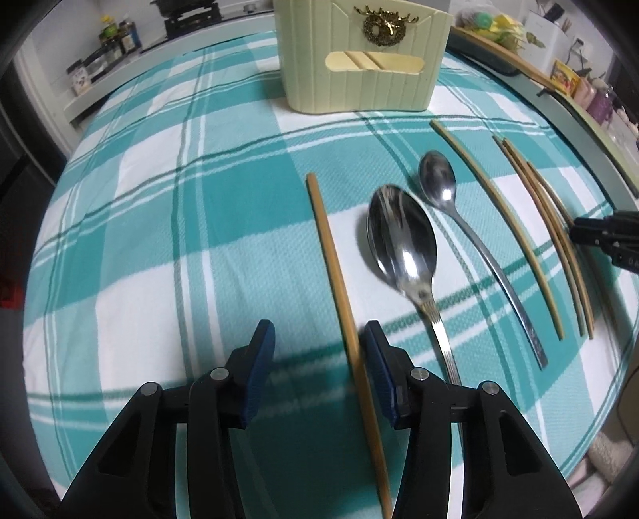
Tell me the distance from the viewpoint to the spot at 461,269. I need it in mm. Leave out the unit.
136

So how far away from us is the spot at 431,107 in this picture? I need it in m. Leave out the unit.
0.221

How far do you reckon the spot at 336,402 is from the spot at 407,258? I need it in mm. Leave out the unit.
82

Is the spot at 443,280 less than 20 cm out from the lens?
yes

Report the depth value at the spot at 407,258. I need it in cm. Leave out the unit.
12.2

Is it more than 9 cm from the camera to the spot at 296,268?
yes

